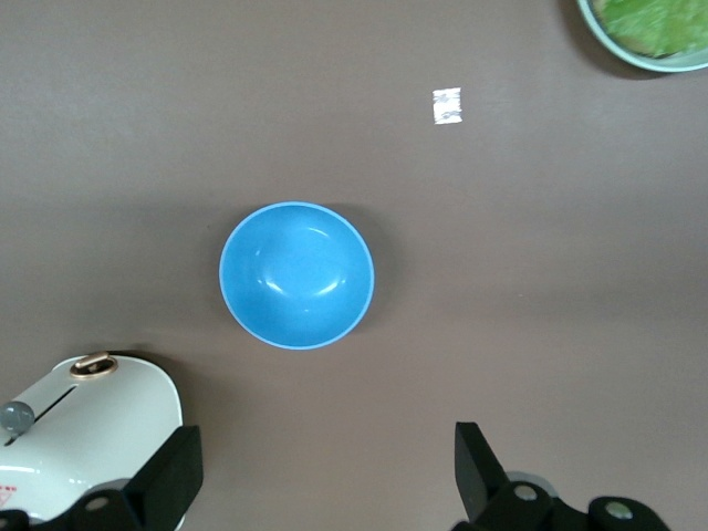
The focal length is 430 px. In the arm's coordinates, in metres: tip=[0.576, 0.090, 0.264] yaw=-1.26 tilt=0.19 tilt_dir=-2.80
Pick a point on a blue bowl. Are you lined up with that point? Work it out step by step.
Blue bowl: pixel (295, 268)
Going straight down, the gripper lands at: (344, 263)
Gap right in the picture: about -0.048 m
Gap up in the picture: about -0.008 m
Picture right, in the arm's axes = (cos(yaw), sin(yaw)) = (cos(-1.26), sin(-1.26)) = (0.306, -0.952)
Picture up, in the arm's axes = (-sin(yaw), cos(yaw)) = (0.952, 0.306)
Move = gap right * picture right + gap up * picture up = -0.048 * (0.306, -0.952) + (-0.008) * (0.952, 0.306) = (-0.022, 0.043) m
Target = tip + move = (0.576, 0.090) + (-0.022, 0.043) = (0.554, 0.133) m
Length of the move = sqrt((-0.022)^2 + 0.043^2) = 0.048 m
Lined up (within 0.02 m)? 0.048 >= 0.02, so no
